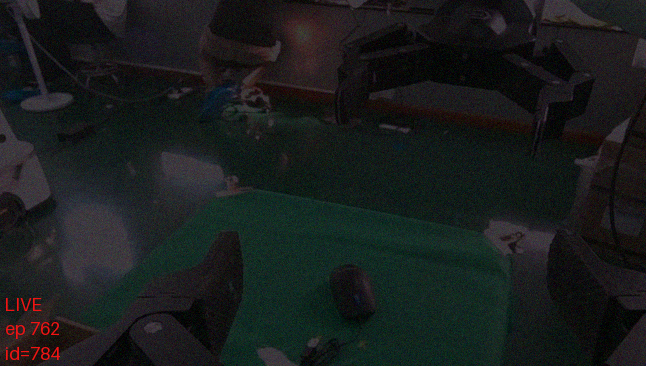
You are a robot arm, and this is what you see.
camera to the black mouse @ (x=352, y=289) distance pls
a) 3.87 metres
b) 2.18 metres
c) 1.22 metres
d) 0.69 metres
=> d
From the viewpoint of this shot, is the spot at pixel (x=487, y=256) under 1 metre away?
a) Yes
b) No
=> a
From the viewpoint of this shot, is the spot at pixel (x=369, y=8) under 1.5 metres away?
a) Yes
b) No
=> b
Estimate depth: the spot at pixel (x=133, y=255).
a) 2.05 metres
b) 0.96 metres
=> a
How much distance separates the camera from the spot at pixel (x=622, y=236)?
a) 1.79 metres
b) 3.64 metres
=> a
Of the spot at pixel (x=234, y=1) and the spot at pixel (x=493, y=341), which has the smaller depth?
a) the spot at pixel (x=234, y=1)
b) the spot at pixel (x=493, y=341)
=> b
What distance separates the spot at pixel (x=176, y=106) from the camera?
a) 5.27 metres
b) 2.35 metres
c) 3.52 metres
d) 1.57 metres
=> c
